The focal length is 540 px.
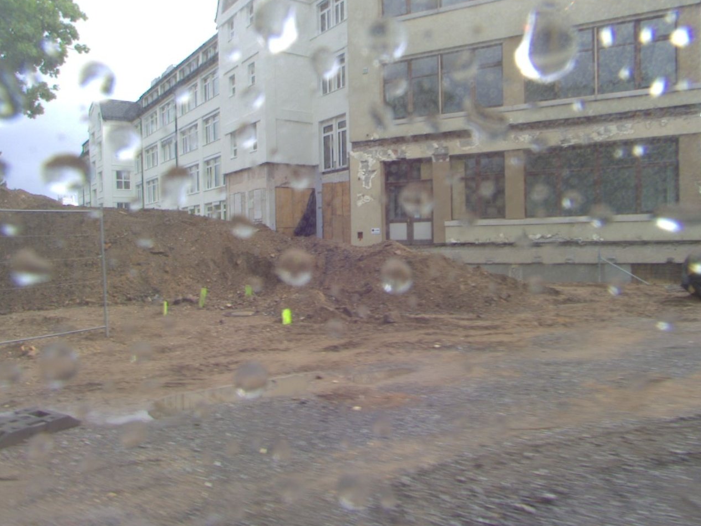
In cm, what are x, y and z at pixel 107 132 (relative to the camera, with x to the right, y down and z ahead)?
(-3175, -1643, 6998)

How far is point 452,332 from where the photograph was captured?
9.00m

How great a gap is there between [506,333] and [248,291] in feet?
19.1

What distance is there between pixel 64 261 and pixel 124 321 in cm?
451

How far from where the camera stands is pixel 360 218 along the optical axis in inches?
948

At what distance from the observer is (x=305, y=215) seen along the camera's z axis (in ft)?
118

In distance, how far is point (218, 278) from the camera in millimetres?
13717

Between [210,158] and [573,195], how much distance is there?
108 feet

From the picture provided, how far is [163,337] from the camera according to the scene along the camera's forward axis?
27.7 ft

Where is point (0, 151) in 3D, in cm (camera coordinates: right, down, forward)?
(-4300, -1319, 6560)

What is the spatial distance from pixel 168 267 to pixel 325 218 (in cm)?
2279

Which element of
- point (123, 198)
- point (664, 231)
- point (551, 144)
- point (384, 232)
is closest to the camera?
point (664, 231)

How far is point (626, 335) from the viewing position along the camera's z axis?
8.56 metres

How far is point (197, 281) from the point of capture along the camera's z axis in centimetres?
1347

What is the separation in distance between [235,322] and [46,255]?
6581mm

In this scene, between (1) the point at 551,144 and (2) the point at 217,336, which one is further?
(1) the point at 551,144

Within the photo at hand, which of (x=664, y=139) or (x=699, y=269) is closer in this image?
(x=699, y=269)

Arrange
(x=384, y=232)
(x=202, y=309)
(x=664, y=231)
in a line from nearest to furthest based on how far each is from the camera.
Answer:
(x=202, y=309) < (x=664, y=231) < (x=384, y=232)

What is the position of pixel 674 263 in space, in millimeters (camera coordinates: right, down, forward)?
(11293, 25, 19312)

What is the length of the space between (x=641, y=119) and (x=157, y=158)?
57330 millimetres

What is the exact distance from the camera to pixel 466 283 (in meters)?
12.1

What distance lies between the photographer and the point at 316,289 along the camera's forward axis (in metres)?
12.6

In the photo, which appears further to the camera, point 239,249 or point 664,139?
point 664,139
